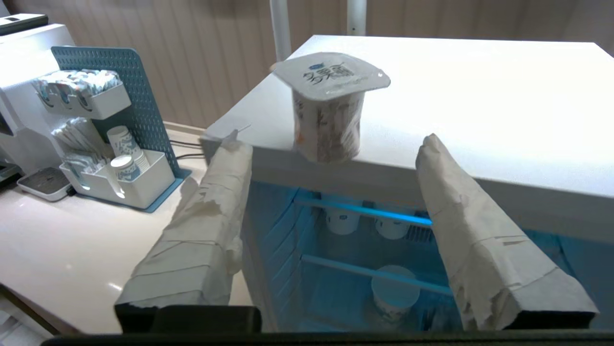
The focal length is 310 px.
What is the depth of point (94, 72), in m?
0.810
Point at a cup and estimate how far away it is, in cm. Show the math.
Position in the image: (126, 168)
Endpoints: (119, 156), (132, 180)
Size in the image = √((132 − 119)² + (180 − 156)²) = 27 px
Real size ≈ 7.4 cm
Distance from the camera = focal length × real size ÷ size in the image = 310 × 7.4 ÷ 27 = 85.0 cm
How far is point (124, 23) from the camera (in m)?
1.049
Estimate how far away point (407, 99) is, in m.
0.290
